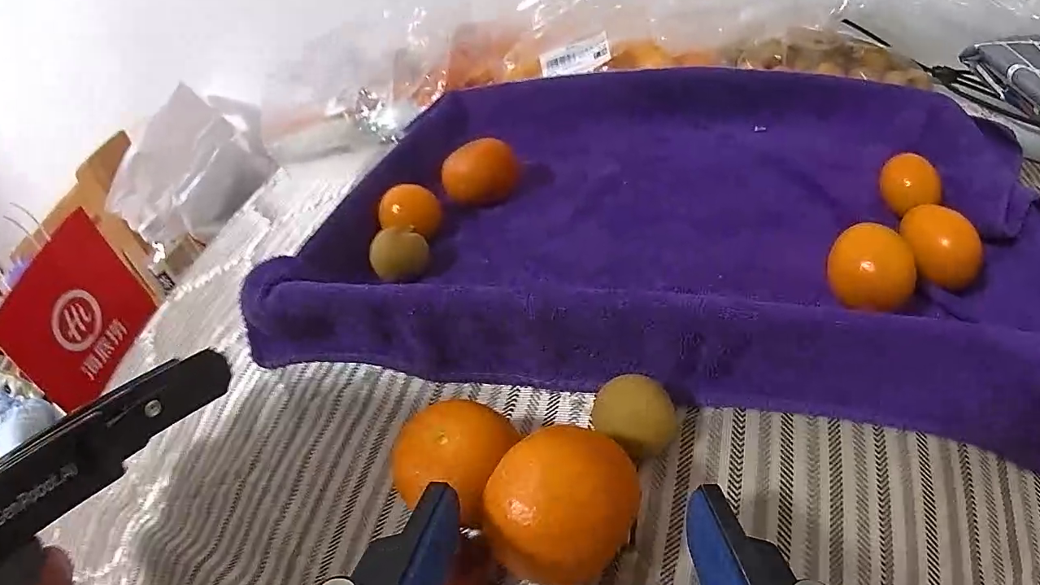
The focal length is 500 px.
If this image were displayed mirrored, would the part of the purple towel @ x=677, y=210 show up on the right or left half?
Answer:
left
Suppose the gripper picks items starting from the bottom of the frame and working up. Which of the green fruit @ x=633, y=412 or the large orange @ x=560, y=504 does it pick first?
Answer:
the large orange
